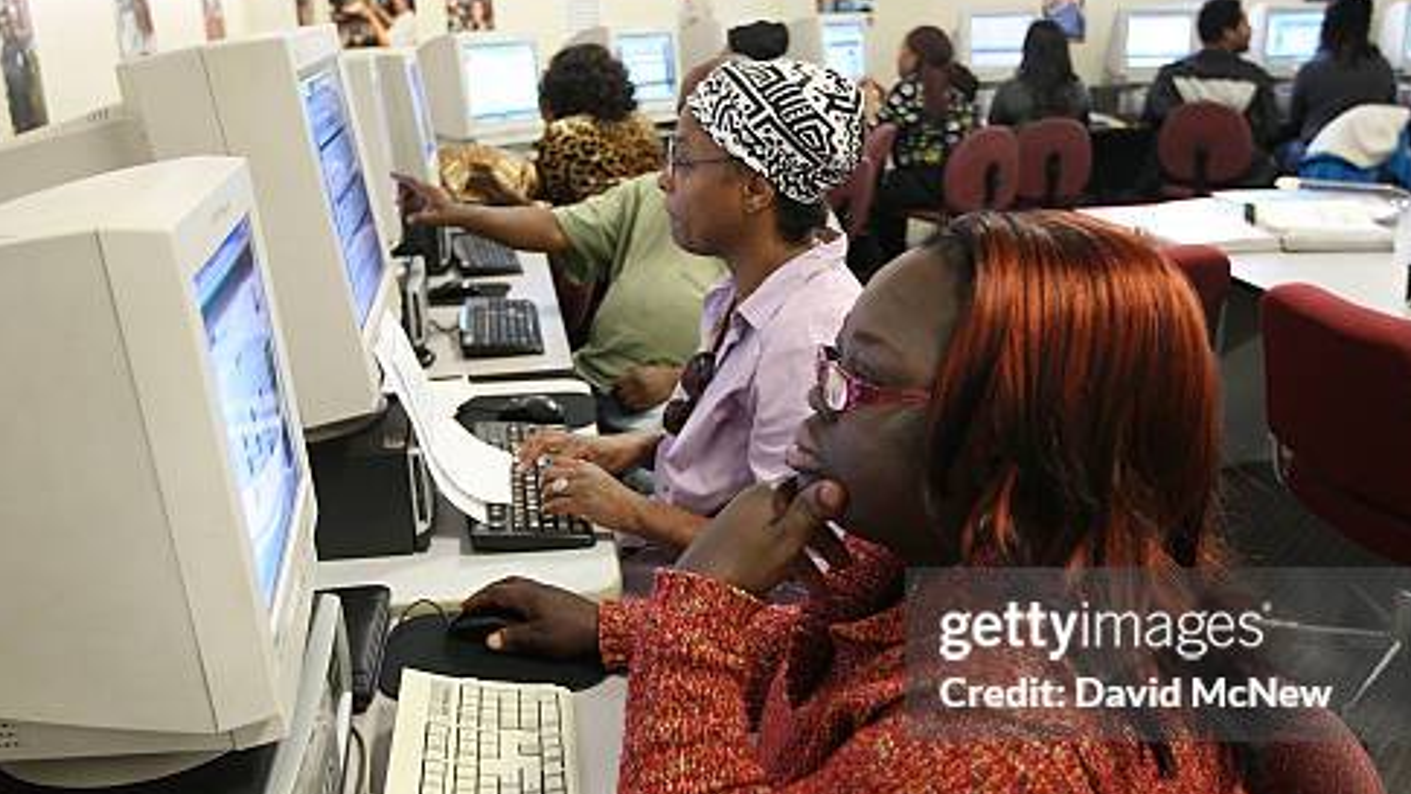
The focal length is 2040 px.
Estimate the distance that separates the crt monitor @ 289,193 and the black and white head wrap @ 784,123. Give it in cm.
66.2 cm.

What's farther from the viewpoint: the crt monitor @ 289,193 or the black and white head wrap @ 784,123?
The black and white head wrap.

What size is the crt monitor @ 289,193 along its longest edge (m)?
0.440 m.

